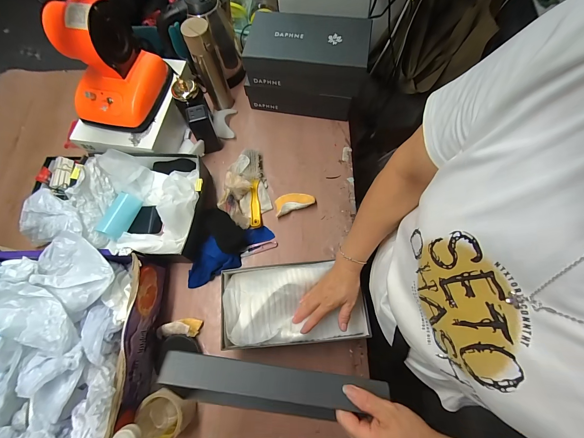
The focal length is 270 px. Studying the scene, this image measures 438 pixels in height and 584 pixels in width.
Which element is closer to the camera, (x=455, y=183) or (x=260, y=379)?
(x=455, y=183)

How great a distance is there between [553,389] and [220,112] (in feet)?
2.71

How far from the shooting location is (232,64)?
2.690 ft

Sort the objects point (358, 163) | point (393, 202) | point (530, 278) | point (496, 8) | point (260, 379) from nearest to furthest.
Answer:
point (530, 278)
point (260, 379)
point (393, 202)
point (496, 8)
point (358, 163)

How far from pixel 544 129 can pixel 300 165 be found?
0.59 metres

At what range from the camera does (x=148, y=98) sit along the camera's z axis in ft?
2.07

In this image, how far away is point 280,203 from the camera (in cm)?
68.8

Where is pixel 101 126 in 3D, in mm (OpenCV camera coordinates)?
(-477, -231, 657)

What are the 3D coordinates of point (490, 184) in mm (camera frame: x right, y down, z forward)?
(161, -28, 218)

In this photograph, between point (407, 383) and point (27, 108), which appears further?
point (27, 108)

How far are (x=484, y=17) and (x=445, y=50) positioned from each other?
116mm

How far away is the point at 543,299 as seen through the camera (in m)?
0.19

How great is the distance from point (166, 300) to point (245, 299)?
220 mm

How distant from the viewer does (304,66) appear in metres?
0.63

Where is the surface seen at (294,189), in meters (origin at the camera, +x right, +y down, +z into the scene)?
(0.005, -0.078, 0.717)

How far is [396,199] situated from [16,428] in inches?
31.09

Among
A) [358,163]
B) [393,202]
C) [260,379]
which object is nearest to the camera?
[260,379]

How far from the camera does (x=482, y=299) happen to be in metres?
0.23

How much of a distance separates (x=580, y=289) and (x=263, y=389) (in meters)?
0.33

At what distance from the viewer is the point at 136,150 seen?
65.1 cm

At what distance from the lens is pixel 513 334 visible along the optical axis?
0.21 meters

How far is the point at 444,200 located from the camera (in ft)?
0.86
